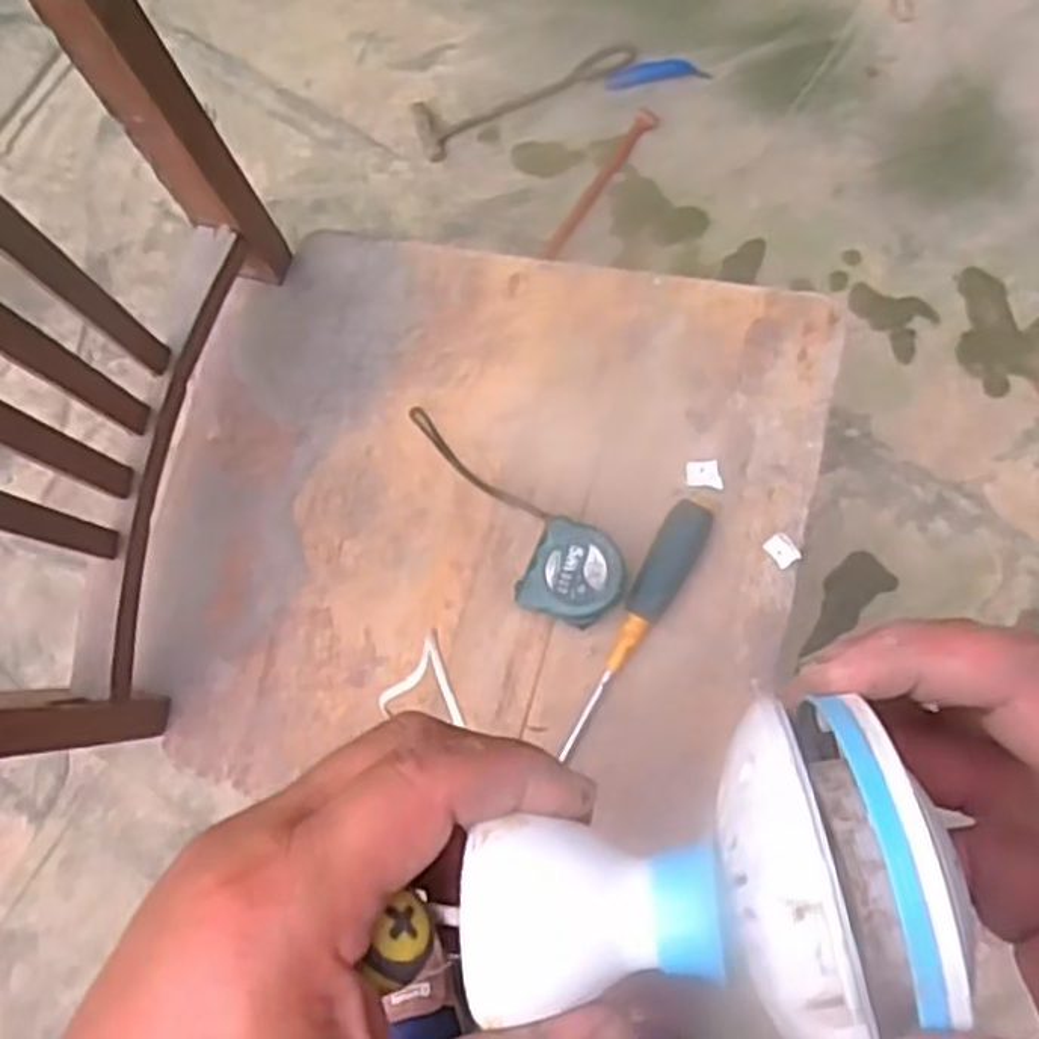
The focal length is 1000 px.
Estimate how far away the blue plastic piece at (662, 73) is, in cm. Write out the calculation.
Opposite edges: (606, 87), (709, 74)
Real size ≈ 13.0 cm
Size in pixels = sqrt((709 - 606)^2 + (87 - 74)^2) = 104 px
Distance from the camera = focal length * real size / size in pixels = 1000 * 13.0 / 104 = 125.0 cm
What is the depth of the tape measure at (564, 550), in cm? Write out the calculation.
Opposite edges: (409, 416), (624, 562)
Real size ≈ 17.8 cm
Size in pixels = sqrt((624 - 409)^2 + (562 - 416)^2) = 260 px
Distance from the camera = focal length * real size / size in pixels = 1000 * 17.8 / 260 = 68.5 cm
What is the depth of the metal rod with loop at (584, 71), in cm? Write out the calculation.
Opposite edges: (414, 124), (635, 58)
Real size ≈ 28.6 cm
Size in pixels = sqrt((635 - 414)^2 + (124 - 58)^2) = 231 px
Distance from the camera = focal length * real size / size in pixels = 1000 * 28.6 / 231 = 123.8 cm
